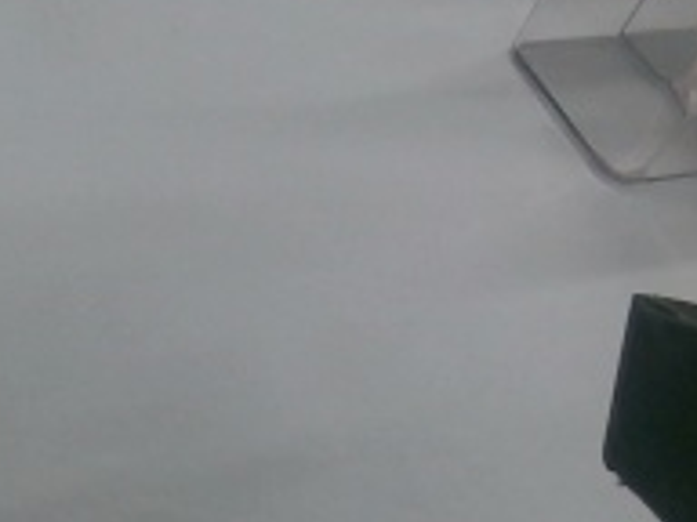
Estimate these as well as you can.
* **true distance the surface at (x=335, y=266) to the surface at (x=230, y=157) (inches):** 1.5
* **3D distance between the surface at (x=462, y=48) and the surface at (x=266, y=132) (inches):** 3.0
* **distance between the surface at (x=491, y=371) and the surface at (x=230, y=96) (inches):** 3.8
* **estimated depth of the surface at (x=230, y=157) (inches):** 7.6
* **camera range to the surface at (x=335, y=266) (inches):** 7.1
